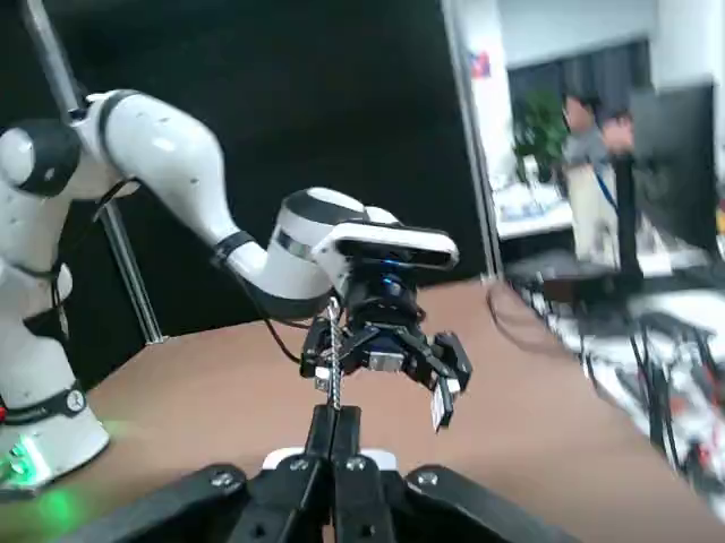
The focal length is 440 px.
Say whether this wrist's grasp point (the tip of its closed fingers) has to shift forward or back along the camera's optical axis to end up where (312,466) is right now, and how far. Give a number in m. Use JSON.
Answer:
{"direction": "back", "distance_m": 0.047}

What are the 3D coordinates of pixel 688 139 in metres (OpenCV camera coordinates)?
(0.656, -0.271, 0.880)

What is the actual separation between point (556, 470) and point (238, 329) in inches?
43.18

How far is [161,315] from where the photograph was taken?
4.973ft

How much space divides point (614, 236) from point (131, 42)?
5.218 ft

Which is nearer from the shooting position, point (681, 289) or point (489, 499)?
point (489, 499)

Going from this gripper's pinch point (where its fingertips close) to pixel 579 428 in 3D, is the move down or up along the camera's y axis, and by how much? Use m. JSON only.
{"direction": "down", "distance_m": 0.174}

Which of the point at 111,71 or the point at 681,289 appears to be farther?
the point at 111,71

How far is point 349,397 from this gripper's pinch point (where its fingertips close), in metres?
0.738

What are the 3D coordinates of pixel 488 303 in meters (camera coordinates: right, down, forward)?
(0.341, 0.083, 1.197)

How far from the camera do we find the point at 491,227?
1.389 m

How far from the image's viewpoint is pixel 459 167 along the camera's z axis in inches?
53.10

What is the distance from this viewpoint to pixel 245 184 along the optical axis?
4.547ft

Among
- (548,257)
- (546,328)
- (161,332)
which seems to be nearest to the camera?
(546,328)

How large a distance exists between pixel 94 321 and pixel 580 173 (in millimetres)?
1615

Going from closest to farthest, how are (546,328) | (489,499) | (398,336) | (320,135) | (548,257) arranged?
1. (489,499)
2. (398,336)
3. (546,328)
4. (548,257)
5. (320,135)

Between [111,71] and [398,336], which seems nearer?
[398,336]

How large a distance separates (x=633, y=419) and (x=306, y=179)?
3.493 feet

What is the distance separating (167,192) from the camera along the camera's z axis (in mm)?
551

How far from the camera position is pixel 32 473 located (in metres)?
0.775

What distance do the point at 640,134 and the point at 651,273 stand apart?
358 millimetres

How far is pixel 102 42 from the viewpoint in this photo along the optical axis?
4.231 feet

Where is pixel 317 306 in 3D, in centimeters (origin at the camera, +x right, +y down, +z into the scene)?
(-5.8, 4.1, 55.1)

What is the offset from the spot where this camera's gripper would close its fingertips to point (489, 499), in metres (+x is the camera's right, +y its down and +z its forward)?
(0.036, -0.005, -0.060)

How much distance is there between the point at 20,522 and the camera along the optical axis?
70.5cm

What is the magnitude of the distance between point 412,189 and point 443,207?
4.42 inches

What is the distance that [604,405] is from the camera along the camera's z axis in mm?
678
